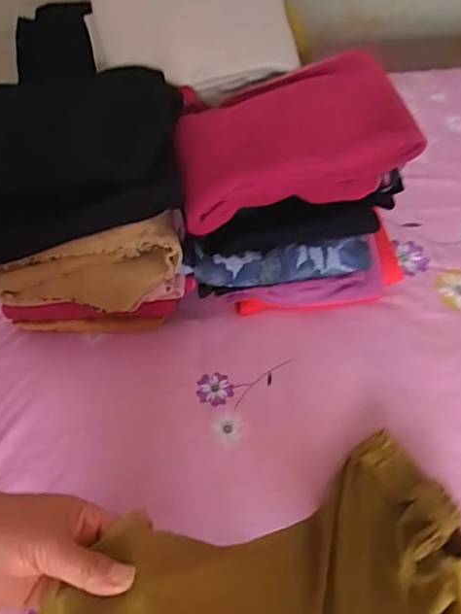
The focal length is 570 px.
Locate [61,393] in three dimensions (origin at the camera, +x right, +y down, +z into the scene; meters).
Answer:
(-0.205, 0.106, 0.693)

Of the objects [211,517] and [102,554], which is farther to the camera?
[211,517]

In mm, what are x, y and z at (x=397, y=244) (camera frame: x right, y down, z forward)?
(233, -87, 806)

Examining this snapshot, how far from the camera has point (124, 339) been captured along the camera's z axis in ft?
2.406

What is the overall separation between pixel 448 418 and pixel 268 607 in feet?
1.180

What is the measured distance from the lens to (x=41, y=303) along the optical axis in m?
0.643

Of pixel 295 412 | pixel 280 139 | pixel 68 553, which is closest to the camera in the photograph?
pixel 68 553

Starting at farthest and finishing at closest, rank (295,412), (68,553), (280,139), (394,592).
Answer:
1. (295,412)
2. (280,139)
3. (394,592)
4. (68,553)

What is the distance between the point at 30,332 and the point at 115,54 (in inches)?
14.41

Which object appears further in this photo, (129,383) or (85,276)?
(129,383)

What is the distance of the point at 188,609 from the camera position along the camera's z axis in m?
0.362

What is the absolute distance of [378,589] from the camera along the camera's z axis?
1.737ft

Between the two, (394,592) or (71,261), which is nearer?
(394,592)

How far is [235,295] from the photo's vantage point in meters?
0.750

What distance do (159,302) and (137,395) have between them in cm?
12.0

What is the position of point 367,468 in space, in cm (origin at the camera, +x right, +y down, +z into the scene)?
(14.8, 17.6, 62.3)

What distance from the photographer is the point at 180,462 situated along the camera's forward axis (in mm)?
661

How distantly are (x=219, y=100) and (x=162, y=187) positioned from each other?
0.194 m

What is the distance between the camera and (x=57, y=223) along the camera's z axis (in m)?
0.625

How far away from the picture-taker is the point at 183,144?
0.655m

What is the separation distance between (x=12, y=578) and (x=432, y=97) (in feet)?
2.880

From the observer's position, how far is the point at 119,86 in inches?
26.35
